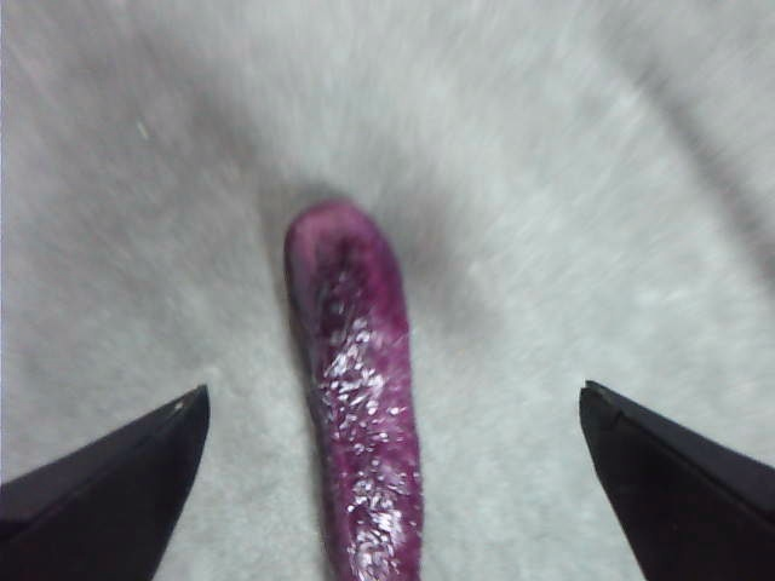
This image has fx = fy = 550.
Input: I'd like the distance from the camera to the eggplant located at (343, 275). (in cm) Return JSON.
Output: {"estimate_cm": 19.0}
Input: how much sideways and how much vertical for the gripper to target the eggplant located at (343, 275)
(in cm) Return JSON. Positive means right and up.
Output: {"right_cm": -1.8, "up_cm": 1.0}
